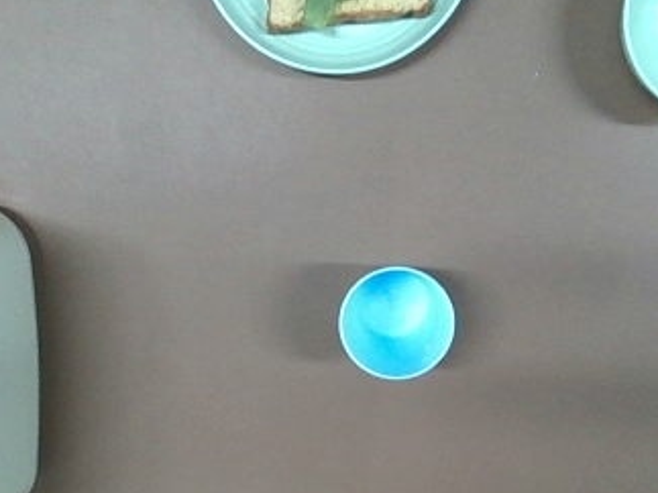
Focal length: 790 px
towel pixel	Towel not visible
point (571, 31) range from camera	22.9 in
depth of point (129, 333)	24.4 in
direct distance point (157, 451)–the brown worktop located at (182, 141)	9.7 in
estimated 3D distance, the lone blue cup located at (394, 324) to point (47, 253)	10.8 in
